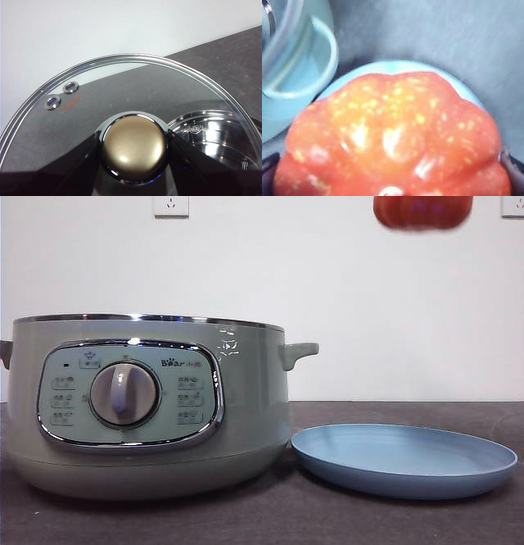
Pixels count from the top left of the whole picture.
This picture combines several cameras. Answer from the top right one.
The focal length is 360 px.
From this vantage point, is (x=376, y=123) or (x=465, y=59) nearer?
(x=376, y=123)

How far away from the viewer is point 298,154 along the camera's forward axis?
4.30 inches

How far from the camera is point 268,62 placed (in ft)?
0.854

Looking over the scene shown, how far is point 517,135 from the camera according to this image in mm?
379

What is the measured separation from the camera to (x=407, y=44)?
0.408 m

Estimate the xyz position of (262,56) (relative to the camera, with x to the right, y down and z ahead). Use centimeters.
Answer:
(-9.6, -3.1, 26.2)

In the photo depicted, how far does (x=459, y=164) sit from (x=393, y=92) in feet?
0.099

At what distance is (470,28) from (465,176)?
32.9 centimetres

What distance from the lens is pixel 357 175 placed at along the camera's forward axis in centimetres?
10.6

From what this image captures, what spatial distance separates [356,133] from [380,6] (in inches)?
13.18

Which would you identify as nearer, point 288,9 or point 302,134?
point 302,134

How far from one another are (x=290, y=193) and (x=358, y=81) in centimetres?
4.1

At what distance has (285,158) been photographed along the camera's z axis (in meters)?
0.116

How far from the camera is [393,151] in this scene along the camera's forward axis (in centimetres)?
10.3

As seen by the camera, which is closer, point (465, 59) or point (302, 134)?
point (302, 134)

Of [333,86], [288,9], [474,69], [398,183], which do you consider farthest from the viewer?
[474,69]

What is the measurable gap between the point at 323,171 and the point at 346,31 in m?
0.323

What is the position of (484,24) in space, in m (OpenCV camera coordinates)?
(0.106, -0.085, 0.412)

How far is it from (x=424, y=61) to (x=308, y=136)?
30.4cm

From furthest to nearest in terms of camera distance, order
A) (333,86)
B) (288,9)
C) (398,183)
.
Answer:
(333,86), (288,9), (398,183)

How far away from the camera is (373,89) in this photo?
0.115 metres

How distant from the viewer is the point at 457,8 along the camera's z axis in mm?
417

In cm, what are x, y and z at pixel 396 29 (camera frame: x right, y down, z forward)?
(0.4, -7.9, 41.2)
